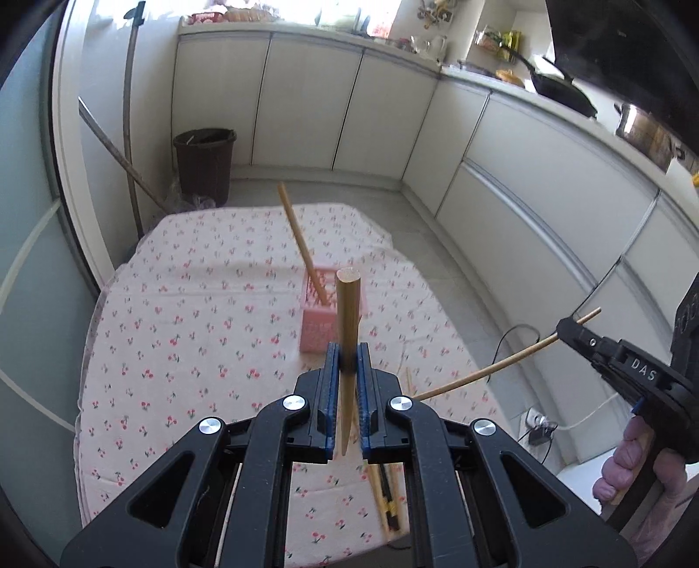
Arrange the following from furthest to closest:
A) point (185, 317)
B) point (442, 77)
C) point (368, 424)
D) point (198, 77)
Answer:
point (442, 77) → point (198, 77) → point (185, 317) → point (368, 424)

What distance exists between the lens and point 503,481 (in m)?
0.041

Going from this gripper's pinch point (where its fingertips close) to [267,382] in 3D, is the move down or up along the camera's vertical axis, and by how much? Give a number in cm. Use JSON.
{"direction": "down", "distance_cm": 8.9}

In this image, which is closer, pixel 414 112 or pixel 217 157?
pixel 217 157

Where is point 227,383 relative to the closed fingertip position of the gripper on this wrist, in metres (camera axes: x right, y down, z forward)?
(-0.153, 0.089, 0.170)

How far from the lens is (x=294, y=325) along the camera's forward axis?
389 millimetres

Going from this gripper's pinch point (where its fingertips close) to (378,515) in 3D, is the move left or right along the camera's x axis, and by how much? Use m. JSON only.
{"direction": "right", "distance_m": 0.034}

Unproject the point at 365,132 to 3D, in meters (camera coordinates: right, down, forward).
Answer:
(0.079, -0.732, 1.141)

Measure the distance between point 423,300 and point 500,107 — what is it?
0.812 meters

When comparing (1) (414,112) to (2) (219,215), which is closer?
(2) (219,215)

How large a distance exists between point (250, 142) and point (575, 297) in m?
1.347

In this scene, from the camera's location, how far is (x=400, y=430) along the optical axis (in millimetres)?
67

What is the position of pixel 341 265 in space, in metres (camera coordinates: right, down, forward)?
(-0.014, -0.037, 0.494)

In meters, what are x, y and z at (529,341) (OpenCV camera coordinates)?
(0.573, 0.180, 0.708)

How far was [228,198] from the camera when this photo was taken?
104.4cm

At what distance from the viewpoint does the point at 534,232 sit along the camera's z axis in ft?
2.226

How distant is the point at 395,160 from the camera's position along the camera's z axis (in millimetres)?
1298

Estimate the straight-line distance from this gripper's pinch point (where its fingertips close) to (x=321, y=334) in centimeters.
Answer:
20.5

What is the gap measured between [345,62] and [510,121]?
706 mm

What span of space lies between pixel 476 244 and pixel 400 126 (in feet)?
2.307

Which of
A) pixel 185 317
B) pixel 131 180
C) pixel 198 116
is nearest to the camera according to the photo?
pixel 185 317

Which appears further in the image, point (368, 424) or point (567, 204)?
point (567, 204)

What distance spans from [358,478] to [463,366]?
0.818ft

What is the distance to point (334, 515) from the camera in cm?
21.7

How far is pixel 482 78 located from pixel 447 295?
87.8 centimetres

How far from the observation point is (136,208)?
21.09 inches

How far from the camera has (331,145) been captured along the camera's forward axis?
1.157 metres
